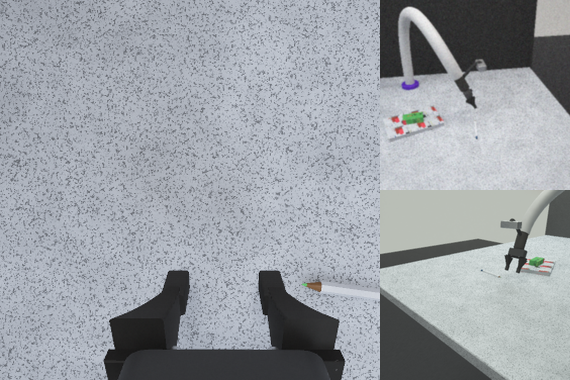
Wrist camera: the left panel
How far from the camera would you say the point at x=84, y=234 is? 21.1 cm.
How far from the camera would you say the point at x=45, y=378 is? 20.2 cm.
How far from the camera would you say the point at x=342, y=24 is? 20.6 cm.
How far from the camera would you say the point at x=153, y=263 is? 20.2 cm.
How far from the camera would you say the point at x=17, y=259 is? 21.6 cm.
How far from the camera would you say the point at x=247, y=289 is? 19.1 cm.
